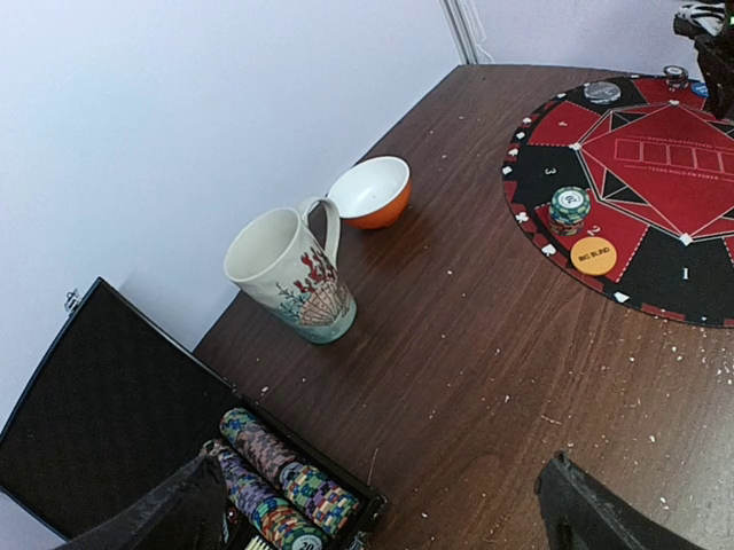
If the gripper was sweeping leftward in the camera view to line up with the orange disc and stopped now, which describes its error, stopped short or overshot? overshot
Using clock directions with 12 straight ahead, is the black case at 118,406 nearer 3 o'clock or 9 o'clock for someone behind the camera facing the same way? 9 o'clock
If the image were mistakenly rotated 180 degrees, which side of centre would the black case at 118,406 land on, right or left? right
